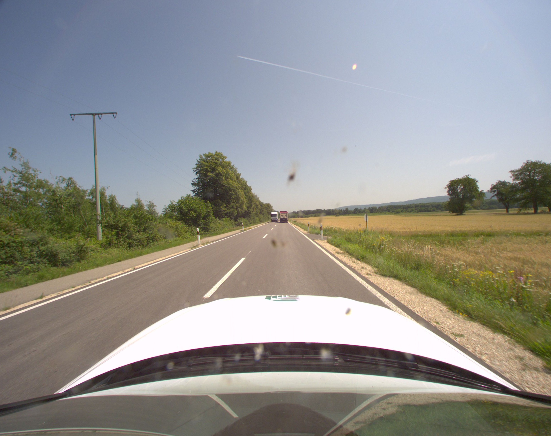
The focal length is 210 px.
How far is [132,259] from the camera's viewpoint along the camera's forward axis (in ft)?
35.8

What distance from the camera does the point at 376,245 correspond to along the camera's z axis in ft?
30.9

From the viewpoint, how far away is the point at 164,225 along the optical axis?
19.0 meters

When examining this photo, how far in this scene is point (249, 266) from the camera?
6.66 meters

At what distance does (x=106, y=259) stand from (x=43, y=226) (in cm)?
276

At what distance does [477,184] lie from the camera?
74866 mm

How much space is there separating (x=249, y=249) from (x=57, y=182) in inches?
1397

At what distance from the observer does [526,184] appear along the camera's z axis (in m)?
54.6

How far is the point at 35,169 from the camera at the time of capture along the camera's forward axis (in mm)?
25651

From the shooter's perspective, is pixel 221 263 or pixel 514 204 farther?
pixel 514 204

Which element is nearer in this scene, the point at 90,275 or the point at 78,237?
the point at 90,275

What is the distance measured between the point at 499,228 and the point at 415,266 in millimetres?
18165

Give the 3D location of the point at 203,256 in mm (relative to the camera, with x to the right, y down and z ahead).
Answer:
(-3362, 1717, 9104)

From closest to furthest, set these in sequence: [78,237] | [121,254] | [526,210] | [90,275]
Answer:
1. [90,275]
2. [78,237]
3. [121,254]
4. [526,210]

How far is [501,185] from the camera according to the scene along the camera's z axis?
70540 millimetres

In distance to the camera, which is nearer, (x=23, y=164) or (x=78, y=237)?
(x=78, y=237)

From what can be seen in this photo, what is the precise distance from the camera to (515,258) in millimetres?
7727

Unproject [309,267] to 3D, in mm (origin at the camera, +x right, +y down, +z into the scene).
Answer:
(920, 1521, 6296)

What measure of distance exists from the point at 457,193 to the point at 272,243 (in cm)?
9567

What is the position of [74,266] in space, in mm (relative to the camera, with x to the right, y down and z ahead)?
(-8362, 1978, 8422)

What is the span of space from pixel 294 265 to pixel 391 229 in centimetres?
1715

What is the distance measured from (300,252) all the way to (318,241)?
15.7 ft

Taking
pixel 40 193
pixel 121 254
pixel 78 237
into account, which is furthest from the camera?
pixel 40 193
